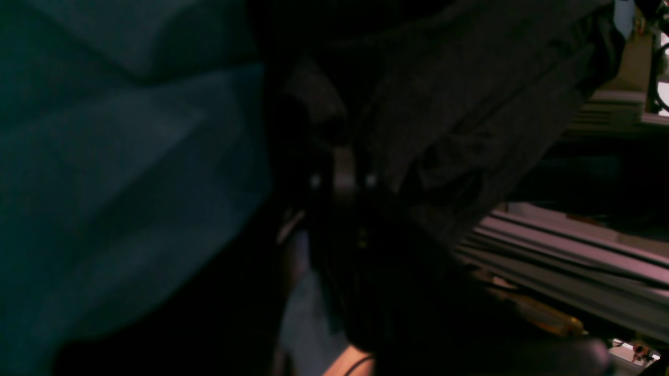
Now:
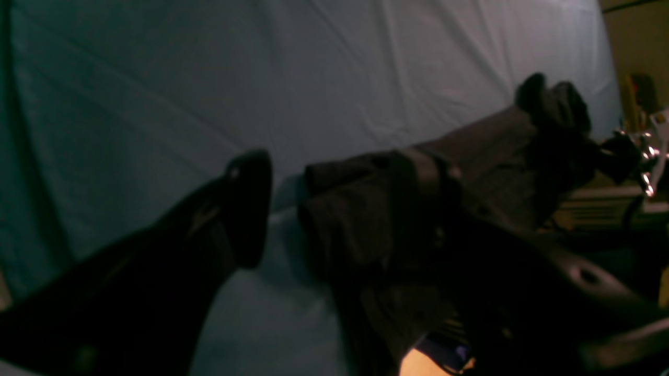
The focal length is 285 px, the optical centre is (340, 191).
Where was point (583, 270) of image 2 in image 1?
on the gripper
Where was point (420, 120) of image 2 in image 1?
out of view
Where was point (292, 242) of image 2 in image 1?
[229, 150]
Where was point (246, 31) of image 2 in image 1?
out of view
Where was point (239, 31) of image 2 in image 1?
out of view
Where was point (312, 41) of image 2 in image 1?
out of view
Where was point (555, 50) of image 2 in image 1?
out of view
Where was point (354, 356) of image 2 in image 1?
[338, 308]
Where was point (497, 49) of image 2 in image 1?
out of view
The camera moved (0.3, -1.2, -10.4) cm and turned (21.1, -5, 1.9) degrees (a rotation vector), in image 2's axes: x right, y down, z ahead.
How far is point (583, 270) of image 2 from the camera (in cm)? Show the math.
Same point in image 1: it moves with the camera, so can't triangulate
Depth ≈ 5.7 cm
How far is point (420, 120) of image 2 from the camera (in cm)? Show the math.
Same point in image 1: out of view, so can't triangulate
Depth ≈ 30.4 cm
